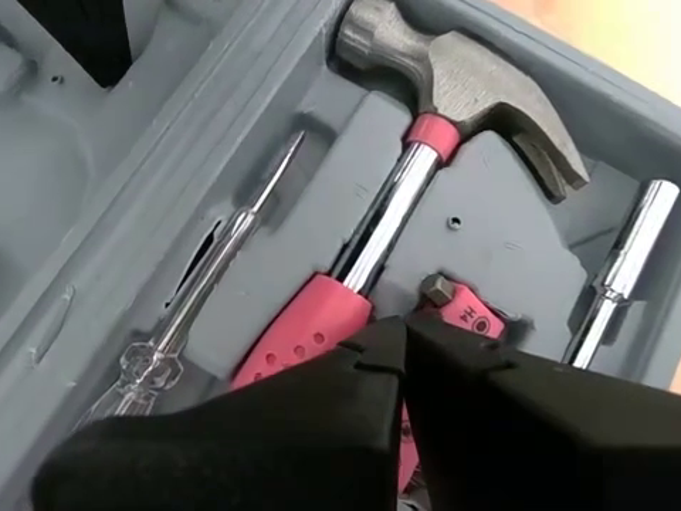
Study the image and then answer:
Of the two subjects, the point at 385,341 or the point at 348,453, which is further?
the point at 385,341

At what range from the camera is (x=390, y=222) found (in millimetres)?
115

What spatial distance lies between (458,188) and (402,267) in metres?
0.026

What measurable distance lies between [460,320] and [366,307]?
0.024 meters

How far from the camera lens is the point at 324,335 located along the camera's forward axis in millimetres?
108

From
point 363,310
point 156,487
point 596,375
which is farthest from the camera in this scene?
point 363,310

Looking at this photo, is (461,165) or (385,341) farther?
(461,165)

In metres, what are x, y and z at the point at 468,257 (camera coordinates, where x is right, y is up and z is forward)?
(0.033, -0.001, 0.118)

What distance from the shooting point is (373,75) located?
128 millimetres

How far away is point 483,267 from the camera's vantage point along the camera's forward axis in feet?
0.386

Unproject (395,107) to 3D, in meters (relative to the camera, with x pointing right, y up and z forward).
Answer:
(0.015, 0.039, 0.122)

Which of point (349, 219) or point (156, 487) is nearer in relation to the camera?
point (156, 487)

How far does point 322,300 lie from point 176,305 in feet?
0.113

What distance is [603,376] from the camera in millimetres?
60

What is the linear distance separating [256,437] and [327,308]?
0.069 m

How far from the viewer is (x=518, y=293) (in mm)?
117

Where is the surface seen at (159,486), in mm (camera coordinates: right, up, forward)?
(-15, -19, 37)

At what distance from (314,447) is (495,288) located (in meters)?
0.090

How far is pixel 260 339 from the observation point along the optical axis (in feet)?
0.359

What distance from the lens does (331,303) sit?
109 mm

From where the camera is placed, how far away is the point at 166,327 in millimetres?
109

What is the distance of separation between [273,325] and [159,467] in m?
0.072

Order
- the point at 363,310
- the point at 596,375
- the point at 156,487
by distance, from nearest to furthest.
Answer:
the point at 156,487, the point at 596,375, the point at 363,310
